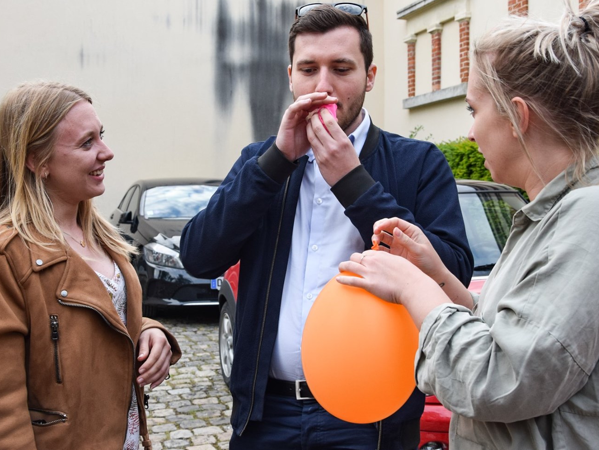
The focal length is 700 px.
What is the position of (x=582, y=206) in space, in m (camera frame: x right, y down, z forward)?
(0.54, -0.04, 1.35)

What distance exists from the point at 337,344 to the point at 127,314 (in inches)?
31.4

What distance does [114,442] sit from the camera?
1.97m

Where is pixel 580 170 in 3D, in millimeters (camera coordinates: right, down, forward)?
(577, -113, 1462)

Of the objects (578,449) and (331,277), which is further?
(331,277)

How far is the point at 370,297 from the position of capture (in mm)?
1658

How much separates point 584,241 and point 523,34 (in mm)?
463

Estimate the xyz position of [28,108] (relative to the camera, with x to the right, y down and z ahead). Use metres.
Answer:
(-0.79, -0.34, 2.04)

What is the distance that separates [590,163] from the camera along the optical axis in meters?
1.47

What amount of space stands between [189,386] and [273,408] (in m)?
4.57

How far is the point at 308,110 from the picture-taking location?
2.00 meters

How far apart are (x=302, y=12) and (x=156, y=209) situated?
7645 mm

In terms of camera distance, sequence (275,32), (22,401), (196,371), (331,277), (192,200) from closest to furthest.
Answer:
(22,401)
(331,277)
(196,371)
(192,200)
(275,32)

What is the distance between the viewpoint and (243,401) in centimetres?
207

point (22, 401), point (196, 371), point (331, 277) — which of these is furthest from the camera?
point (196, 371)

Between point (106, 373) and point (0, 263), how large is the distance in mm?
429

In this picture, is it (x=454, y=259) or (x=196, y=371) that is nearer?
(x=454, y=259)

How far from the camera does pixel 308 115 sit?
2.01m

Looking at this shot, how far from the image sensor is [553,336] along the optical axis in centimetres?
128

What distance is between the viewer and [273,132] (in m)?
16.2

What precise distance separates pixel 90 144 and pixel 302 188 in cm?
67

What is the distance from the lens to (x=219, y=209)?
210 cm

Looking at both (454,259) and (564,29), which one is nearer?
(564,29)
